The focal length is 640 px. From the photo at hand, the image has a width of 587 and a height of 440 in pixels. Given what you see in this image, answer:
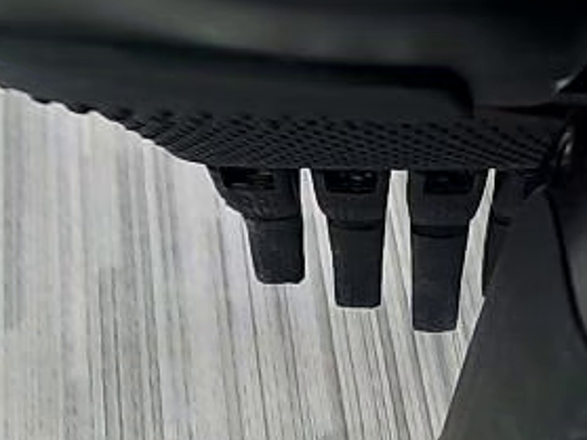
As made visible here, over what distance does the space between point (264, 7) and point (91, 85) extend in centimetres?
2.1

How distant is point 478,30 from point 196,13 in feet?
0.074

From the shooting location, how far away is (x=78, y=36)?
0.059m

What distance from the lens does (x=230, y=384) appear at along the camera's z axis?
20.71 inches

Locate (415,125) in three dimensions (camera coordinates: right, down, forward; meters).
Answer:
(0.013, -0.010, 0.069)

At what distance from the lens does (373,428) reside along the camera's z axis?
1.565 feet

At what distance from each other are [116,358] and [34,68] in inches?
20.83

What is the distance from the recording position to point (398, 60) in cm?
5.5

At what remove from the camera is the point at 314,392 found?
50.2cm

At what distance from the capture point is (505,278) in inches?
2.47

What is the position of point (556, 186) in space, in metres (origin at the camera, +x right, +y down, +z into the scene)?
(0.025, -0.003, 0.058)

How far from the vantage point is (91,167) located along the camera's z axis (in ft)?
2.089

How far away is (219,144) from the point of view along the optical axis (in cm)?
8.5

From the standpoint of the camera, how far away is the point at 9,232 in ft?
2.074

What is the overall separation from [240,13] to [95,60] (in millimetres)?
15

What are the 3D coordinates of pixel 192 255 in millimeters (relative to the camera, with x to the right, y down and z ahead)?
(-85, 32, 578)

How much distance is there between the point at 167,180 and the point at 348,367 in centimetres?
24.3
